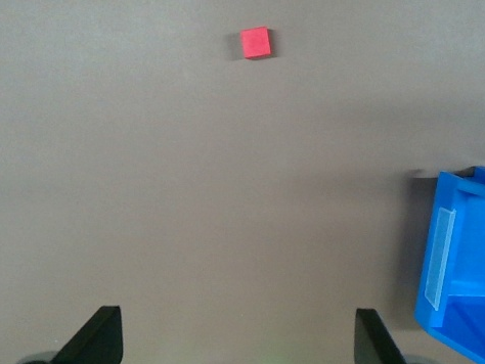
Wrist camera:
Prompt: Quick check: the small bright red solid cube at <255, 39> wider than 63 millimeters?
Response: no

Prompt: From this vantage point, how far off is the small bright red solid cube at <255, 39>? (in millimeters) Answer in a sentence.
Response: The small bright red solid cube at <255, 39> lies at roughly 510 millimeters from the camera.

